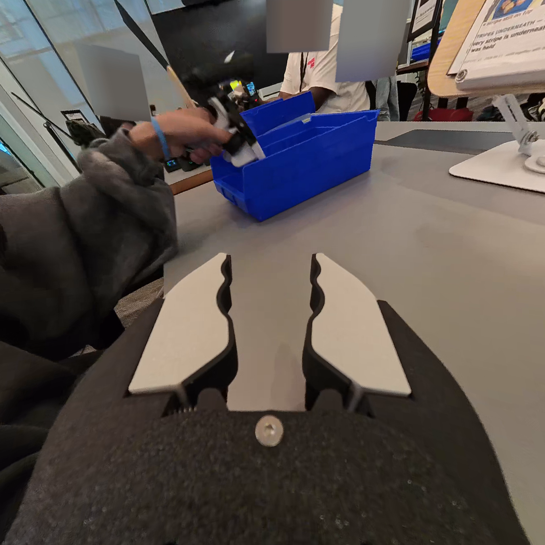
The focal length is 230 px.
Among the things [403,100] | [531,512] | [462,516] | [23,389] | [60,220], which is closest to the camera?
[462,516]

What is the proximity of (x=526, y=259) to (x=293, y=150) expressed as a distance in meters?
0.317

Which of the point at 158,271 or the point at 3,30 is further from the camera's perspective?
the point at 3,30

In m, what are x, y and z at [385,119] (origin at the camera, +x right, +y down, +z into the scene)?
(0.597, -0.812, 1.212)

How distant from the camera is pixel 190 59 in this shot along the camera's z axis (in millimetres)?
3010

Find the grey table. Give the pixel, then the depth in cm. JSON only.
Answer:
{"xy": [442, 251], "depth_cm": 25.3}

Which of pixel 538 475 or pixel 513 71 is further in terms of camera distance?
pixel 513 71

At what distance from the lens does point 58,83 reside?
3.622 metres

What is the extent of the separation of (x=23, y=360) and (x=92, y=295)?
0.481ft

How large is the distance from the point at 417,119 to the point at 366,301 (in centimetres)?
294.8

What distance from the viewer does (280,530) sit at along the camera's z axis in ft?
0.122

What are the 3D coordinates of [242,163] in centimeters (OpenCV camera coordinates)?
(-5.6, -20.5, 43.1)

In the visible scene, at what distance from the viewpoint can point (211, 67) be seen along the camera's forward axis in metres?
0.359

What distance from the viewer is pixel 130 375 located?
6.4cm

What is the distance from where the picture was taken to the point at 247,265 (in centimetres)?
32.8

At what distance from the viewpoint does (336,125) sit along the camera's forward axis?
0.512m

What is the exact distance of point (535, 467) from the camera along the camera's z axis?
12.0cm

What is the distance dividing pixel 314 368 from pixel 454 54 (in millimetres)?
463
